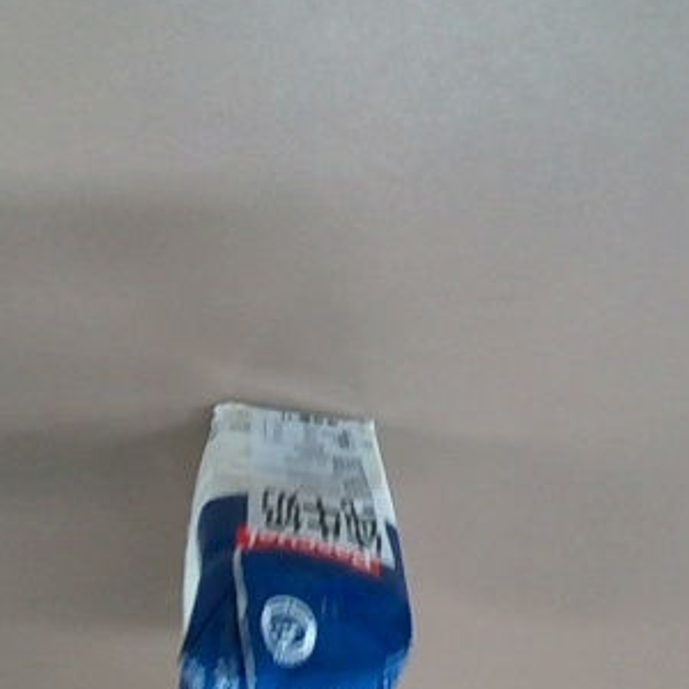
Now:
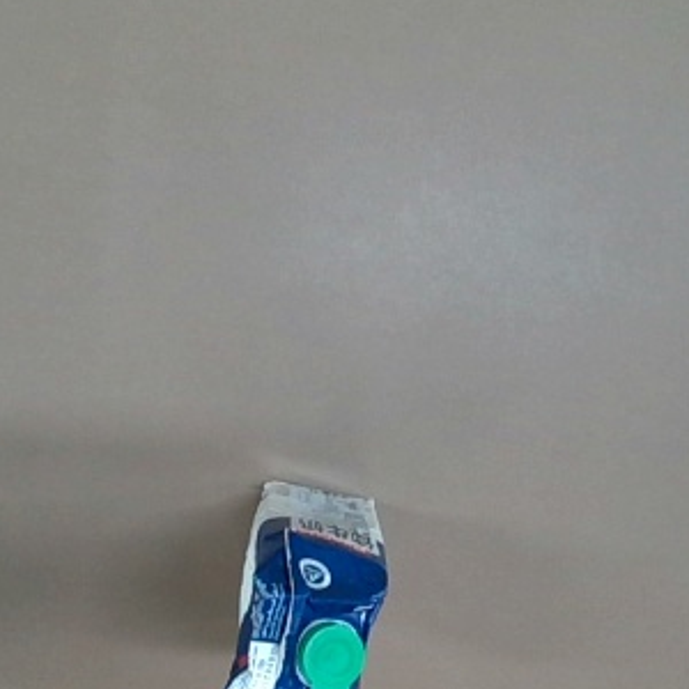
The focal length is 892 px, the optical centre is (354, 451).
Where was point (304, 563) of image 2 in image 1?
[269, 613]
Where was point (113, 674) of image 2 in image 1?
[29, 662]
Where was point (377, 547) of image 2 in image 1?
[388, 541]
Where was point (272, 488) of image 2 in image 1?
[225, 416]
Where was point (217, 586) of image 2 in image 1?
[157, 545]
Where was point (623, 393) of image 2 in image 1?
out of view
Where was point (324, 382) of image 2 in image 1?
[295, 252]
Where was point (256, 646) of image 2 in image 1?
out of view
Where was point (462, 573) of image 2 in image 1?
[499, 512]
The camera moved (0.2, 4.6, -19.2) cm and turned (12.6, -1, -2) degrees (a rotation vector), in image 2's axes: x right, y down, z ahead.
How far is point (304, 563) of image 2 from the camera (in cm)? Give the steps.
Match in image 1: (269, 613)
Lens distortion: small
Without the rotation = (269, 613) rotated by (-12.6, 1, 2) degrees = (270, 824)
Shift in y = 824 − 563 = 261 px
Pixels from centre = 824 − 451 = 373 px
Depth = (focal length × move down − pixels from centre × move ahead) ÷ shift = (892 × 4.6 − 373 × (-19.2)) ÷ 261 = (4103.2 − (-7161.6)) ÷ 261 = 11264.8 ÷ 261 = 43.2 cm
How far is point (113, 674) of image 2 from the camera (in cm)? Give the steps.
Match in image 1: (29, 662)
Lens distortion: small
Without the rotation = (29, 662) rotated by (-12.6, 1, 2) degrees = (10, 869)
Shift in y = 869 − 674 = 195 px
Pixels from centre = 869 − 451 = 418 px
Depth = (focal length × move down − pixels from centre × move ahead) ÷ shift = (892 × 4.6 − 418 × (-19.2)) ÷ 195 = (4103.2 − (-8025.6)) ÷ 195 = 12128.8 ÷ 195 = 62.2 cm
